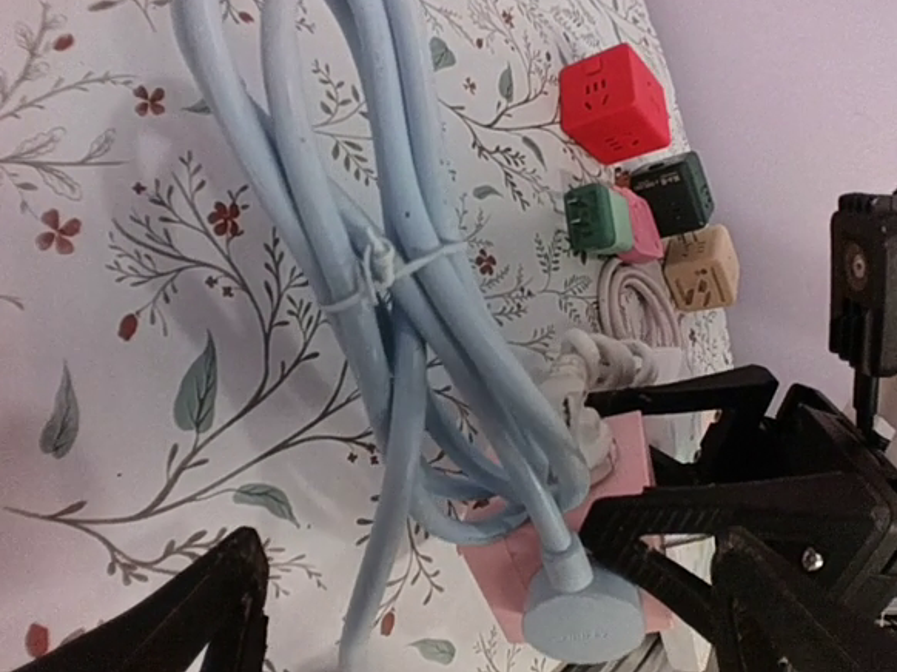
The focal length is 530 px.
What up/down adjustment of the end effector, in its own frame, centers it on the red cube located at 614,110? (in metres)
0.062 metres up.
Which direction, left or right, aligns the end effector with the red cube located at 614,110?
Right.
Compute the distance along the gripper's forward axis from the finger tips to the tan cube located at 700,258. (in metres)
0.343 metres.
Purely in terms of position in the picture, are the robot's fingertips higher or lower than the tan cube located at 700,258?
Lower.
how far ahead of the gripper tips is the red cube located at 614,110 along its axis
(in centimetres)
28.4 centimetres.
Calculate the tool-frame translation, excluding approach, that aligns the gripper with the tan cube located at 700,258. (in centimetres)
18.2 centimetres right and 6.3 centimetres down.
